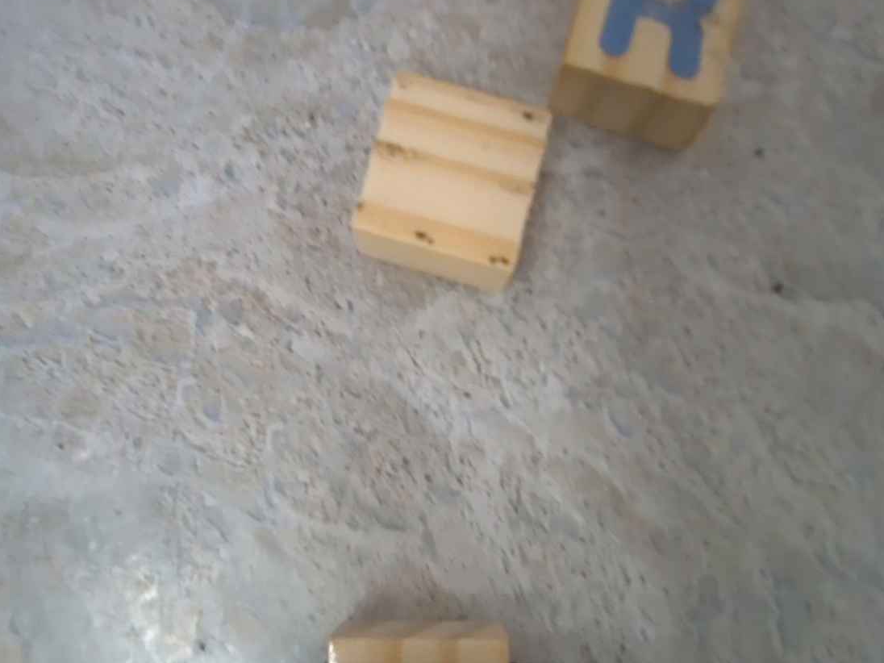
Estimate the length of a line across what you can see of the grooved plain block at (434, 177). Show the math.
True span ≈ 3.0 cm
Edge pixels: (370, 159), (531, 204)
Apparent span = √((531 − 370)² + (204 − 159)²) = 167 px
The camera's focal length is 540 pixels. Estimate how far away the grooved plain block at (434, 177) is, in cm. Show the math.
Distance = focal length × true span ÷ apparent span = 540 × 3.0 ÷ 167 = 9.7 cm
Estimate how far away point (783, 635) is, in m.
0.102
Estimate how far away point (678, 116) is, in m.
0.103
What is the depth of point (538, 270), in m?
0.110
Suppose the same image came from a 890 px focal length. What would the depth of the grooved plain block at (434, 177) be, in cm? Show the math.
Distance = focal length × true span ÷ apparent span = 890 × 3.0 ÷ 167 = 16.0 cm
